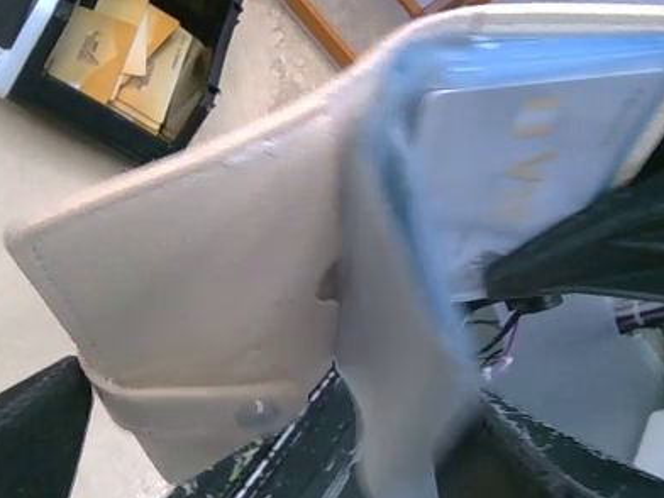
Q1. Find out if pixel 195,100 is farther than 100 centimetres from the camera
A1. No.

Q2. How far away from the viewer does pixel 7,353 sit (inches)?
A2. Maybe 15.9 inches.

